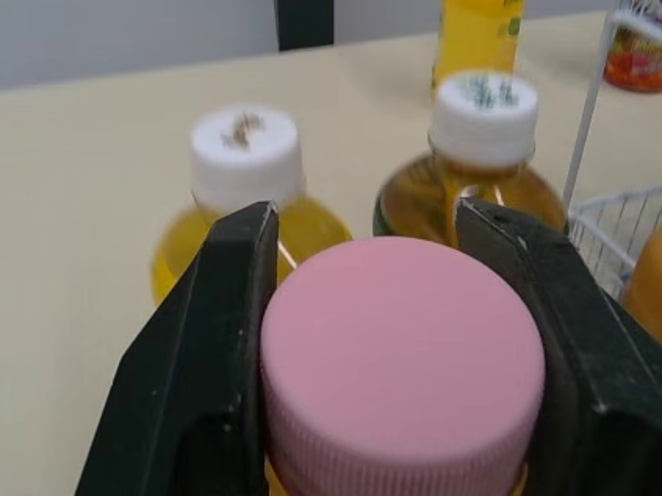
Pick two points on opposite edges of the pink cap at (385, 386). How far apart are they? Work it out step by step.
True size ≈ 2.9 cm
Endpoints: (265, 386), (543, 386)
Size in the image = 543 - 265 = 278 px
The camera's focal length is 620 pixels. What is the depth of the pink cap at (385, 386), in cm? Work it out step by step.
Distance from the camera = focal length * true size / size in the image = 620 * 2.9 / 278 = 6.5 cm
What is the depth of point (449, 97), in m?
0.17
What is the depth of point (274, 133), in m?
0.15
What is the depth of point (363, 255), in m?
0.08
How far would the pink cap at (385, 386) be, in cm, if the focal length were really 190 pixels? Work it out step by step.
Distance from the camera = focal length * true size / size in the image = 190 * 2.9 / 278 = 2.0 cm
